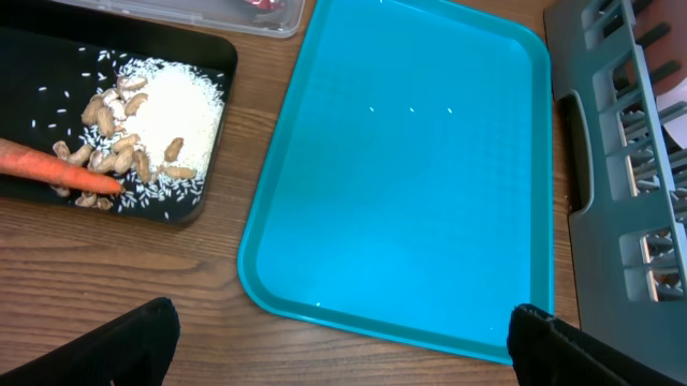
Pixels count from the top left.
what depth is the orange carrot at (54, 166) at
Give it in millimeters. 282 millimeters.
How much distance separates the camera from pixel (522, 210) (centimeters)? 37.9 centimeters.
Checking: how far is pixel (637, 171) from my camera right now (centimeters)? 33.4 centimeters.
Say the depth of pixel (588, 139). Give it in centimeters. 38.4 centimeters.
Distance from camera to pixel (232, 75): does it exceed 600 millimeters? No.
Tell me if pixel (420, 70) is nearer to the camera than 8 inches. No.
